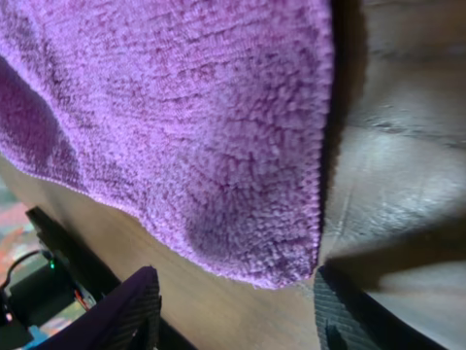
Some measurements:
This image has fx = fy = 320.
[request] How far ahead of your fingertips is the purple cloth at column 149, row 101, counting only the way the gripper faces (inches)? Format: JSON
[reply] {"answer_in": 1.3}
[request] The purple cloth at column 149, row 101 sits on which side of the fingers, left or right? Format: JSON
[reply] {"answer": "left"}
